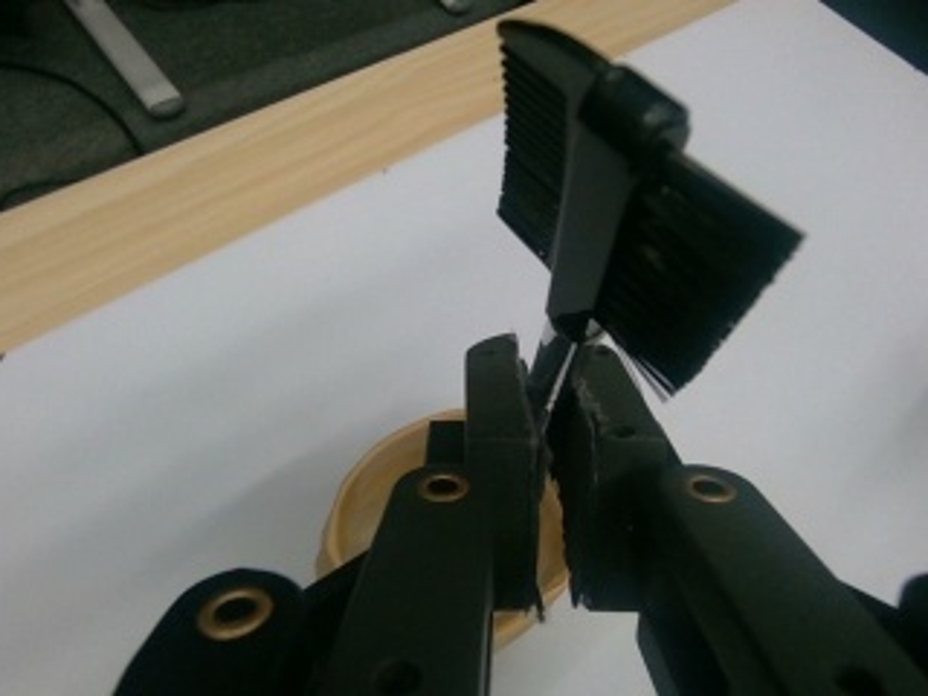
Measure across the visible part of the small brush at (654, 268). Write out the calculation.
Real size ≈ 4.0 cm
Edges: (628, 72), (672, 393)
Apparent size = sqrt((672 - 628)^2 + (393 - 72)^2) = 324 px
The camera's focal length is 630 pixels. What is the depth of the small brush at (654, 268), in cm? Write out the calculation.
Depth = focal length * real size / apparent size = 630 * 4.0 / 324 = 7.8 cm
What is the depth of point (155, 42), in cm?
129.3
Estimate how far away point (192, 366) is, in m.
0.278
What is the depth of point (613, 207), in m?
0.075
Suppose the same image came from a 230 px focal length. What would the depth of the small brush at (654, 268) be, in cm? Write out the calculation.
Depth = focal length * real size / apparent size = 230 * 4.0 / 324 = 2.8 cm
